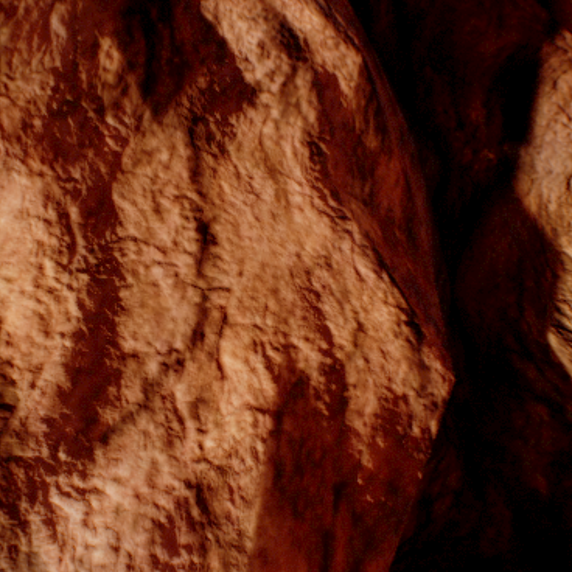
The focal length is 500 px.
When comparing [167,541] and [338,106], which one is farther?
[338,106]

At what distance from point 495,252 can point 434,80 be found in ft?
5.55

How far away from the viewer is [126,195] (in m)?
2.14

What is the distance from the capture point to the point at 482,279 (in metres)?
4.82

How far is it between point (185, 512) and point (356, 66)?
2733mm

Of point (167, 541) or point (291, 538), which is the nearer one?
point (167, 541)

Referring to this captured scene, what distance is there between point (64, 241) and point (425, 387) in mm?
1852

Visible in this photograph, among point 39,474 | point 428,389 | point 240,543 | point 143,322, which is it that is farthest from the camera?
point 428,389

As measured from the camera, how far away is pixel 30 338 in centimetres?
170

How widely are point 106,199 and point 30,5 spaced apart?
2.94 feet

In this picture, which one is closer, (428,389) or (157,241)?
(157,241)

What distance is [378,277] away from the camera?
8.98 ft

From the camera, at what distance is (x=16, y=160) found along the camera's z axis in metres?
1.89

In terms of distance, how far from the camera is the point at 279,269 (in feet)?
7.91

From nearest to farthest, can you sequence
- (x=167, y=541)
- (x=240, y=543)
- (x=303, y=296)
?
(x=167, y=541)
(x=240, y=543)
(x=303, y=296)

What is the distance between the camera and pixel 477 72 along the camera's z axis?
16.6 feet

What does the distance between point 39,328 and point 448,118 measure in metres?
4.32

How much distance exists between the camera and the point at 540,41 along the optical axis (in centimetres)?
521

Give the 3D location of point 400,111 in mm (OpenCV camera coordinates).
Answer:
(845, -1346, 4037)

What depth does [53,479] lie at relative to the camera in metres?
1.53

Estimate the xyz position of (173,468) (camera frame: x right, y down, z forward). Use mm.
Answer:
(-417, 666, 1757)

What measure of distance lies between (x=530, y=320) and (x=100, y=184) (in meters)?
4.26

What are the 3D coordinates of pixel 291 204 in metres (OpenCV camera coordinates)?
(0.01, -0.42, 2.63)
